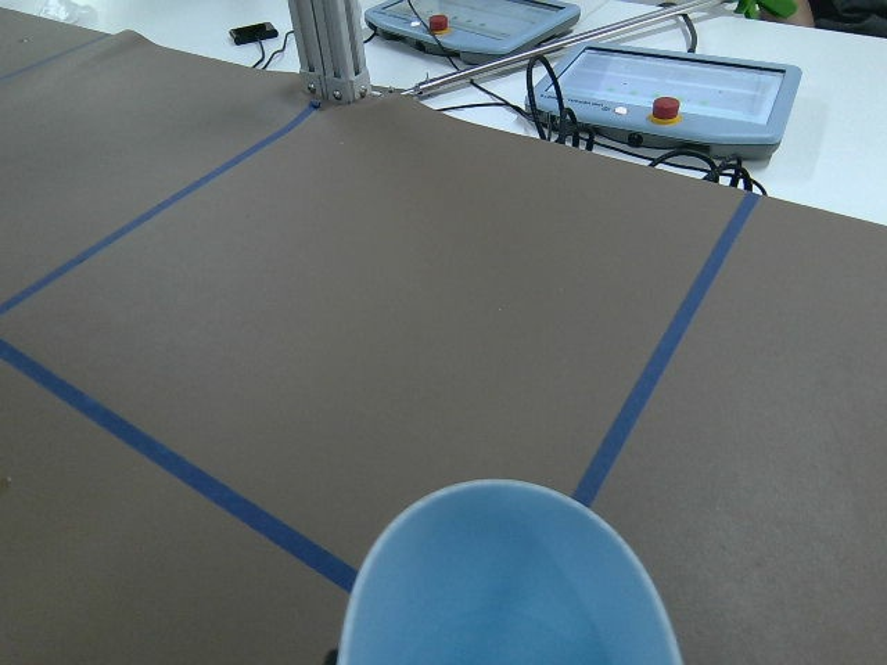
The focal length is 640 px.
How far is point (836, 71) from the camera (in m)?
0.85
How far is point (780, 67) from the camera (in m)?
0.81
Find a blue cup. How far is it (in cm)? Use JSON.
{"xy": [494, 571], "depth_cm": 15.0}
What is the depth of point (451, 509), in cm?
14.1
